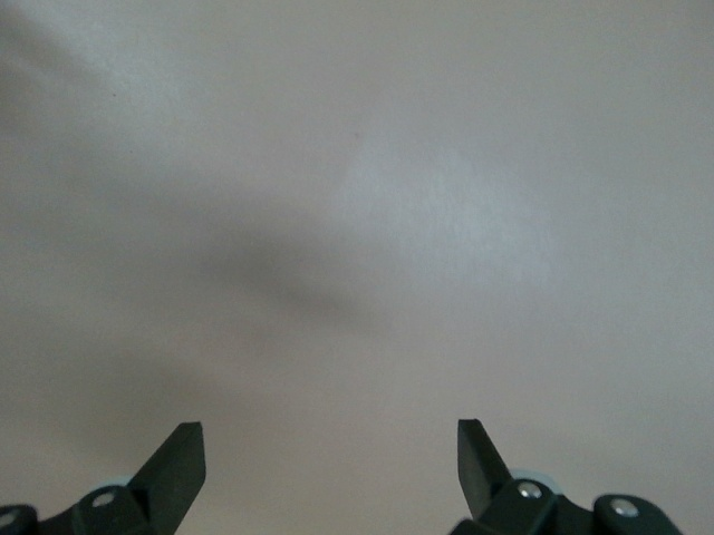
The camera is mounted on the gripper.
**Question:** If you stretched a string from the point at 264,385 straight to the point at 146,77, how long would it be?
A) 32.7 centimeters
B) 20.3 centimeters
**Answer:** A

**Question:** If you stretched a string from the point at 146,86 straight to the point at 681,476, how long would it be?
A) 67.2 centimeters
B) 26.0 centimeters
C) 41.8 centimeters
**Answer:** A

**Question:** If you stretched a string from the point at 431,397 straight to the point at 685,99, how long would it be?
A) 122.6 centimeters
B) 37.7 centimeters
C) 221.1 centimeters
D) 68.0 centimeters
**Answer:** B

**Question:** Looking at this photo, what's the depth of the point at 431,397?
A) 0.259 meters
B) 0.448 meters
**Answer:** B

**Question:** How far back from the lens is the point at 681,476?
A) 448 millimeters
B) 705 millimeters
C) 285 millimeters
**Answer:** A

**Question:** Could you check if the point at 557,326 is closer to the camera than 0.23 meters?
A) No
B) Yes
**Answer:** A

